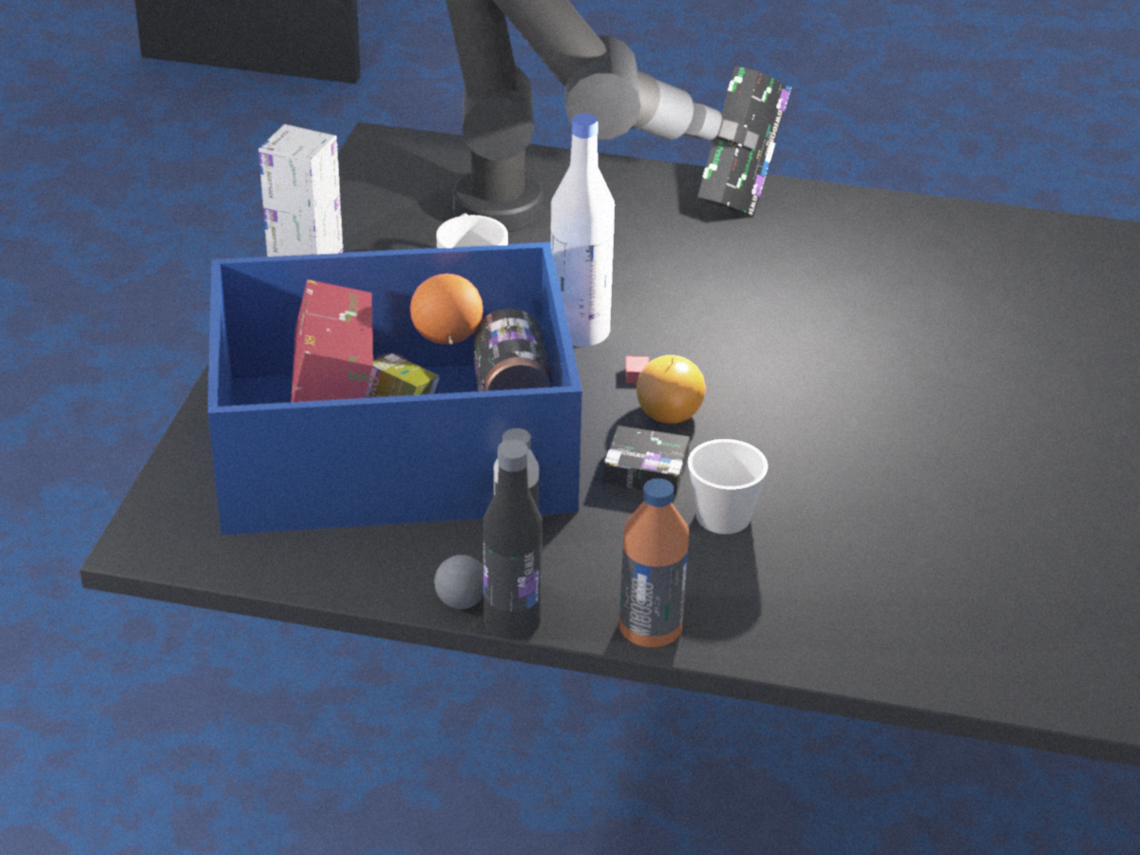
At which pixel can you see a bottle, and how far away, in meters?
(583, 238), 2.499 meters

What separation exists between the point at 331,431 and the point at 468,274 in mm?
338

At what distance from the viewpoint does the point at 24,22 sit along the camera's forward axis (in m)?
4.79

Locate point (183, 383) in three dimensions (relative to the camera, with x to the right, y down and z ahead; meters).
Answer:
(-0.688, -0.079, 3.688)

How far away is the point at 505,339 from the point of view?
2.35 m

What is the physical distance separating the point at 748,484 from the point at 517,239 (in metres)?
0.67

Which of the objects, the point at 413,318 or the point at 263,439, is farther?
the point at 413,318

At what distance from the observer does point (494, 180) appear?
2.78 meters

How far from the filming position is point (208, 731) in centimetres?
301.3

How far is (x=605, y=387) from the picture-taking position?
8.297 ft

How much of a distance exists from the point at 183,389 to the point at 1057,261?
162.1 centimetres

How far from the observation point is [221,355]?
92.20 inches

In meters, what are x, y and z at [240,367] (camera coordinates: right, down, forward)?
(-0.400, -0.073, 2.514)

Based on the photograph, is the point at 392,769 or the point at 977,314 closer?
the point at 977,314

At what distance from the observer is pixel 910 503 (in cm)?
236.3

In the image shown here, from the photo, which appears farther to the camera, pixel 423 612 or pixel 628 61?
pixel 628 61

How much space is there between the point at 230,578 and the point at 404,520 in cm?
20.6

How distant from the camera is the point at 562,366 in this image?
2320 millimetres
